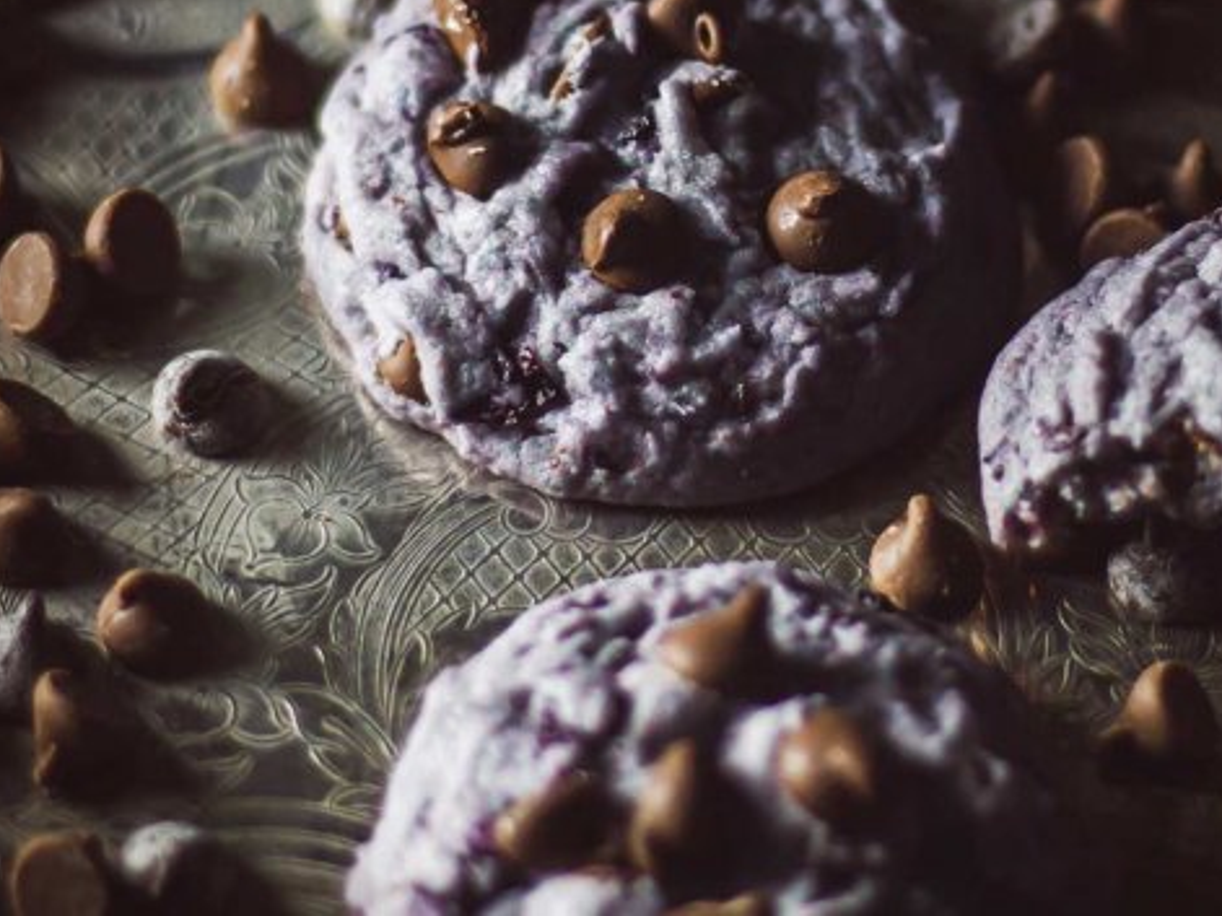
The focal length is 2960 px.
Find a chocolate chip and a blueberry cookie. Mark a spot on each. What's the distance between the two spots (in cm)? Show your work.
Chocolate chip: at (927, 564), depth ≈ 28.3 cm
Blueberry cookie: at (655, 211), depth ≈ 28.9 cm
Offset in the image plane ≈ 4.3 cm
Depth offset = 28.9 - 28.3 = 0.6 cm
Straight-line distance = √(offset in the image plane² + depth offset²) = √(4.3² + 0.6²) = 4.3 cm
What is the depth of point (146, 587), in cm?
28.2
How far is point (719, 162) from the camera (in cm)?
29.5
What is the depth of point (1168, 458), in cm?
27.8
